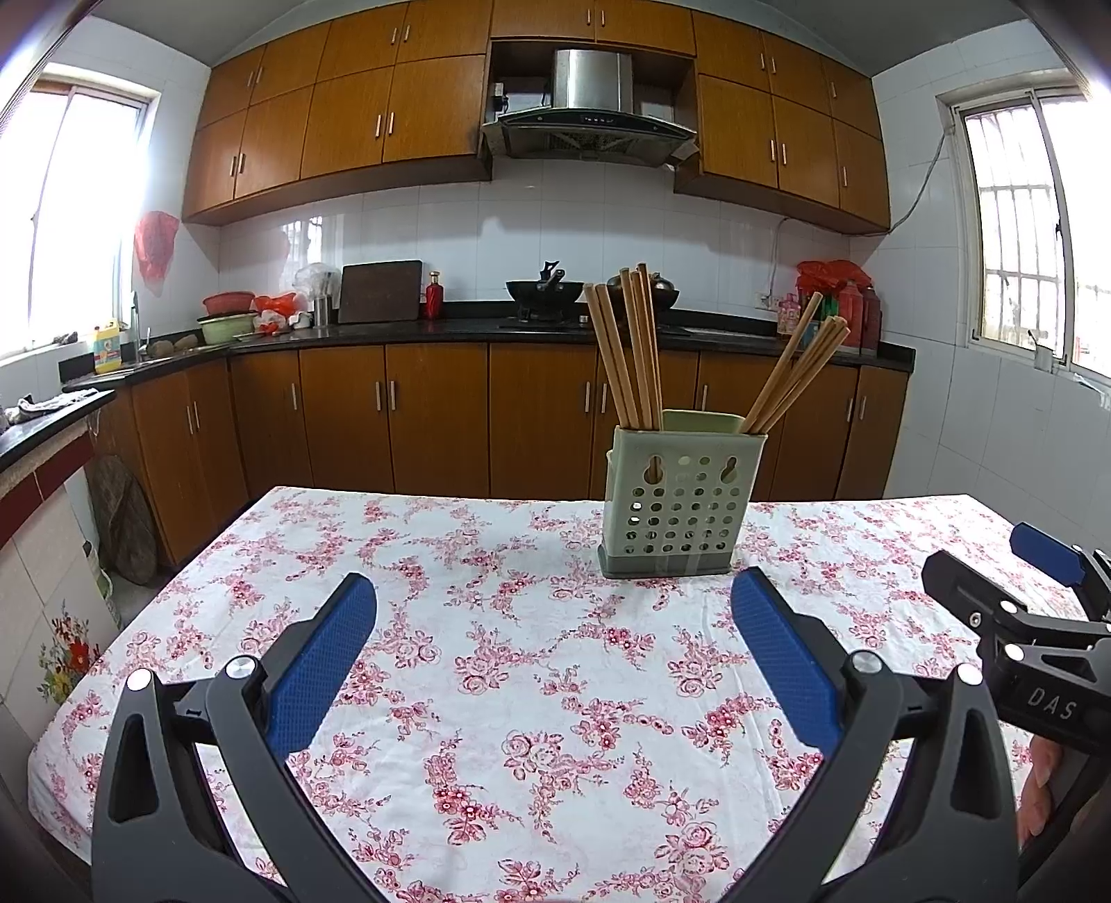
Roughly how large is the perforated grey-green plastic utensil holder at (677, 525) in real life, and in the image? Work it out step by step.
Actual span ≈ 15.4 cm
Opposite edges: (674, 575), (690, 411)
Span in the image = √((690 − 674)² + (575 − 411)²) = 165 px
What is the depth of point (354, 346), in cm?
140.3
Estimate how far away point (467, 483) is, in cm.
160.5
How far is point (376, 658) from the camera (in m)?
0.26
